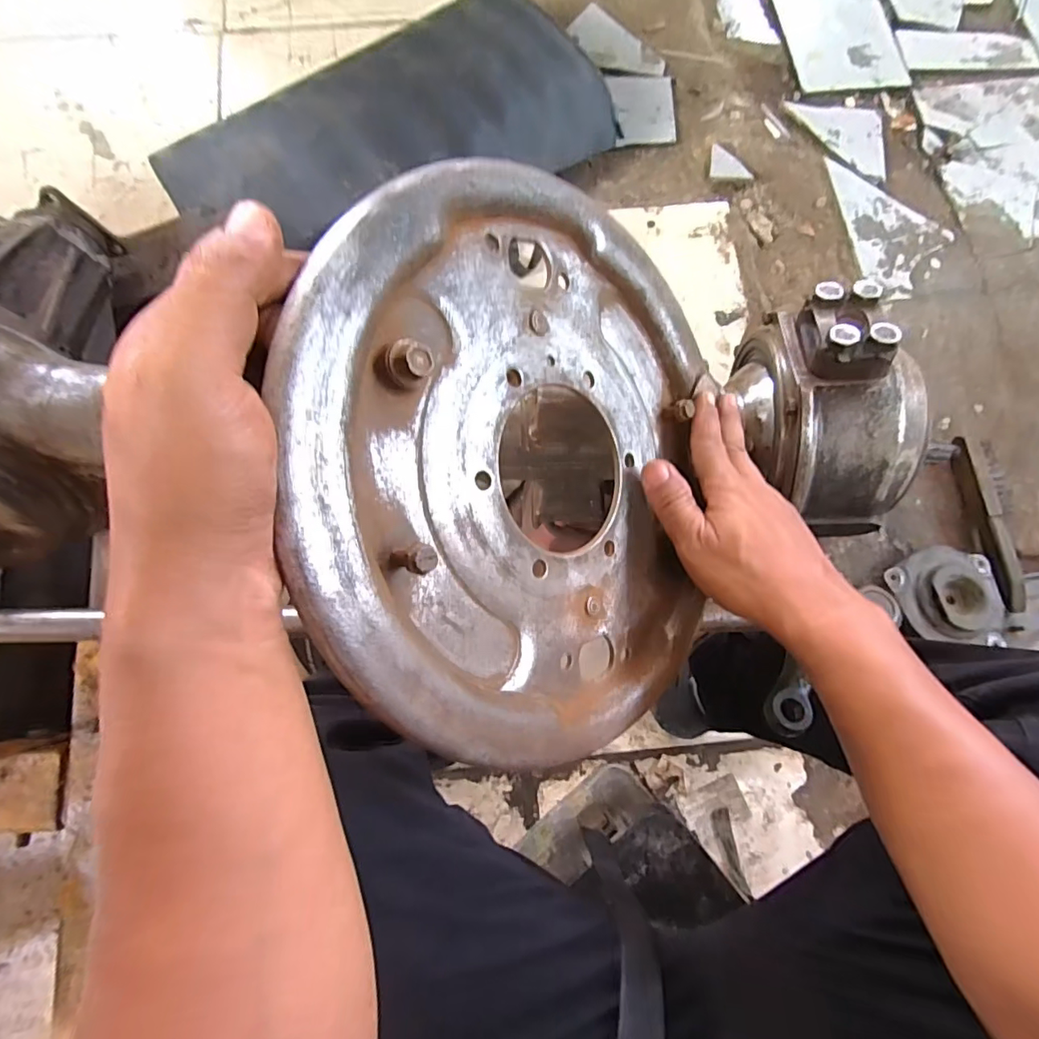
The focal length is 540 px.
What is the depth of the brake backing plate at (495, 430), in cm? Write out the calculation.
Edge pixels: (491, 158), (491, 769)
Physical span ≈ 31.9 cm
Span in the image = 769 − 158 = 611 px
Distance = focal length × physical span / span in the image = 540 × 31.9 / 611 = 28.2 cm
